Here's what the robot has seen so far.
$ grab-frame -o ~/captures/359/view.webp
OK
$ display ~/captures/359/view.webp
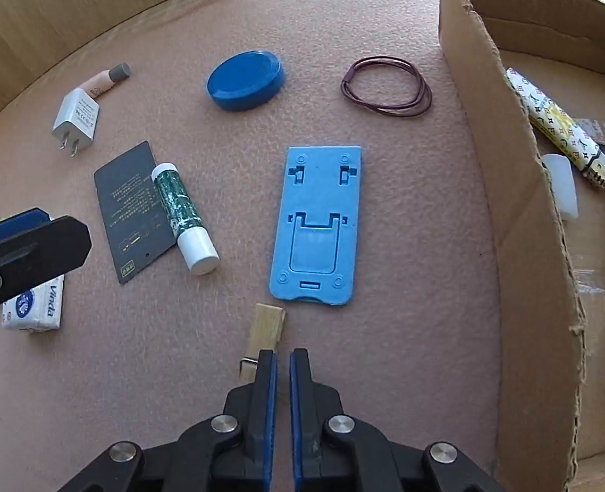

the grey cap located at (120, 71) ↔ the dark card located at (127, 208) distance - 15.7 cm
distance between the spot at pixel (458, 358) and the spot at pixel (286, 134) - 14.1 cm
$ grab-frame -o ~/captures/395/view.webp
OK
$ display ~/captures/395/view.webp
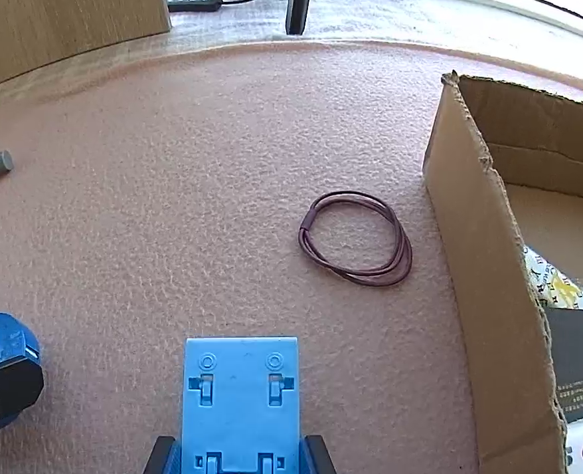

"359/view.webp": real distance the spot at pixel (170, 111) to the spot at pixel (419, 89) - 16.5 cm
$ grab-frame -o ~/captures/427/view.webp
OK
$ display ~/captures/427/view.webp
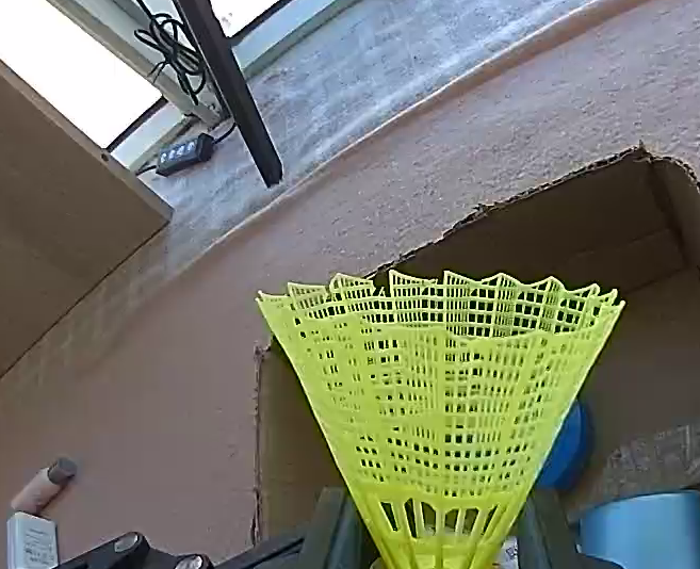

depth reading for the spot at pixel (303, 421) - 24.9 cm
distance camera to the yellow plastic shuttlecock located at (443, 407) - 11.7 cm
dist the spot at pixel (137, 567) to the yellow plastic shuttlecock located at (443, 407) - 8.3 cm
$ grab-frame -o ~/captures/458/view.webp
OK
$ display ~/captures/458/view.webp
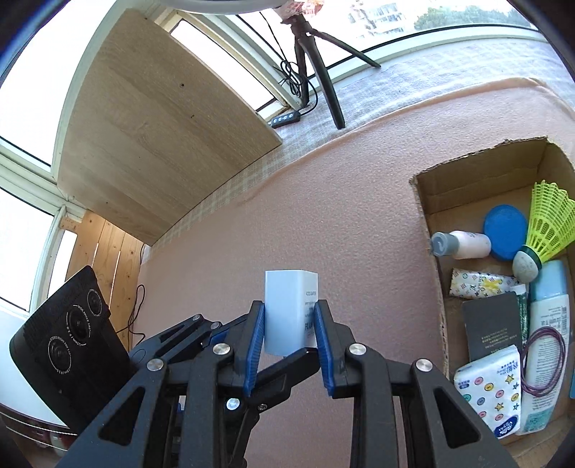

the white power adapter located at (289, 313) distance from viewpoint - 11.3 cm
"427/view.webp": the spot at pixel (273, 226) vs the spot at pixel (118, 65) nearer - the spot at pixel (273, 226)
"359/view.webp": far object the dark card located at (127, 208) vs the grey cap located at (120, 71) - the grey cap
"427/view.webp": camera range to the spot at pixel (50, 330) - 57.6 cm
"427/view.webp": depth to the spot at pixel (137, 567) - 13.9 cm
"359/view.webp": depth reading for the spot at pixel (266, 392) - 9.1 cm
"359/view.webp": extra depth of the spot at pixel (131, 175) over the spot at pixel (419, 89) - 2.9 cm
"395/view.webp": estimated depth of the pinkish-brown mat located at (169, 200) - 20.7 cm
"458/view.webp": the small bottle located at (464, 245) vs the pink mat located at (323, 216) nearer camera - the small bottle
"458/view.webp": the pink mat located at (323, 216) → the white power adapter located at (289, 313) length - 17.2 cm
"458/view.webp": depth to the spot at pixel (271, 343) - 11.3 cm
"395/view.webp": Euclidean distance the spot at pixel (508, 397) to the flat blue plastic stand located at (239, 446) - 8.7 cm
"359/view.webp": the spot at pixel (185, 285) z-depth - 15.6 cm
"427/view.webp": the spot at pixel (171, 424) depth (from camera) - 37.9 cm
